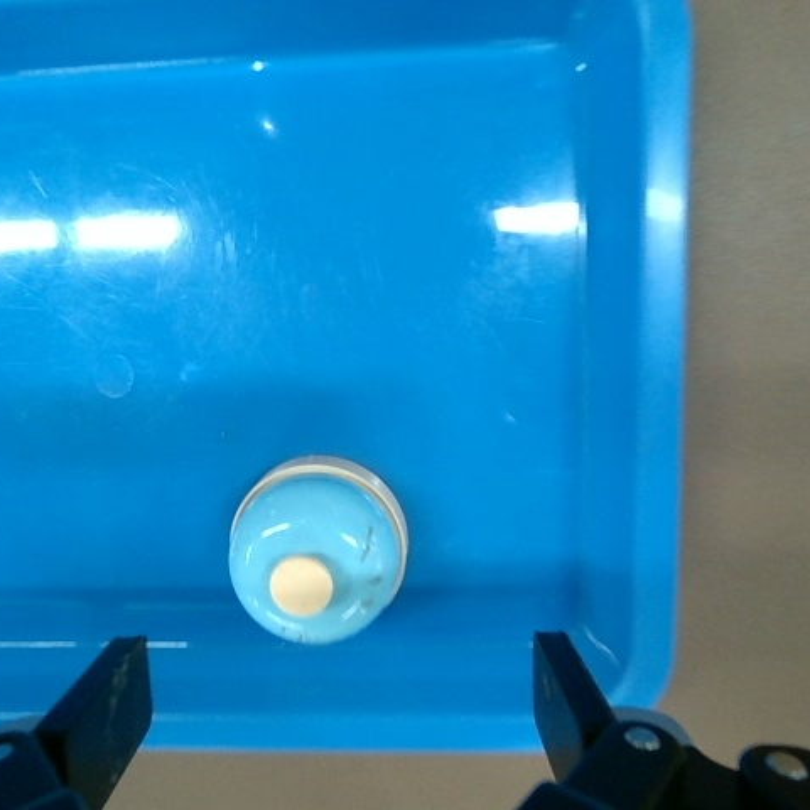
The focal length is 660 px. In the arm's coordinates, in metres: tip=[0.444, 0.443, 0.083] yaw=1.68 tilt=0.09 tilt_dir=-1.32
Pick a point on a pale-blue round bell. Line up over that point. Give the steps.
Pale-blue round bell: pixel (318, 549)
Going straight down, the gripper lands at: (362, 570)
Offset right in the picture ≈ -0.014 m
Offset up in the picture ≈ 0.009 m
Picture right, in the arm's axes = (cos(yaw), sin(yaw)) = (cos(1.68), sin(1.68)) = (-0.109, 0.994)
Picture up, in the arm's axes = (-sin(yaw), cos(yaw)) = (-0.994, -0.109)
Move = offset right · picture right + offset up · picture up = -0.014 · (-0.109, 0.994) + 0.009 · (-0.994, -0.109) = (-0.007, -0.015) m
Target = tip + move = (0.444, 0.443) + (-0.007, -0.015) = (0.437, 0.428) m
Distance to move = √((-0.007)² + (-0.015)²) = 0.017 m
Lined up already (within 0.02 m)? 0.017 < 0.02, so yes
